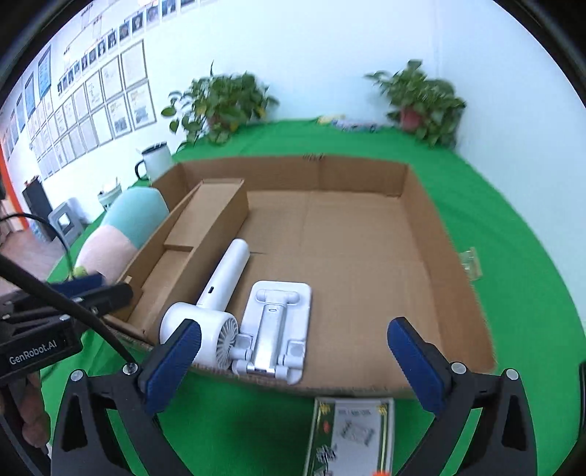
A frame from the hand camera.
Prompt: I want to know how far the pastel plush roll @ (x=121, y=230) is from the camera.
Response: The camera is 20.6 centimetres from the pastel plush roll @ (x=121, y=230).

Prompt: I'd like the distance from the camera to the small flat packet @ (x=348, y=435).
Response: The small flat packet @ (x=348, y=435) sits about 11.8 centimetres away.

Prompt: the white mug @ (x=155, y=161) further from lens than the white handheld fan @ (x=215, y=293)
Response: Yes.

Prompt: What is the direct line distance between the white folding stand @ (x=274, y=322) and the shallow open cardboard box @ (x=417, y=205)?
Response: About 26.5 centimetres.

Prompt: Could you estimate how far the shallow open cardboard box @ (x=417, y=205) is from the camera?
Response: Approximately 29.8 centimetres.

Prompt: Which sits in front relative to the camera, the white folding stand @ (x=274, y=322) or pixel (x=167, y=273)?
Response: It's the white folding stand @ (x=274, y=322).

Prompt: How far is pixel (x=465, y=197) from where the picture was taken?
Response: Looks like 41.9 centimetres.

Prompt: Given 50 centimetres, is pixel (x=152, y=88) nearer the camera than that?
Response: No.

